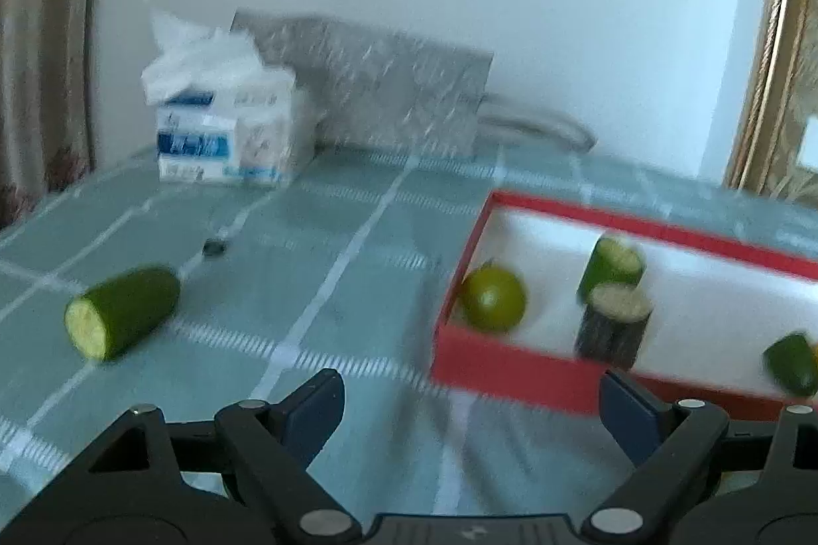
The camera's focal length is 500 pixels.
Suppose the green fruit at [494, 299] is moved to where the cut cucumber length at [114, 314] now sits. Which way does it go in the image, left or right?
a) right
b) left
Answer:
b
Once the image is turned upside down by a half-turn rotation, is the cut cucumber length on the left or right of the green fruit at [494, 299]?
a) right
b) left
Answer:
a
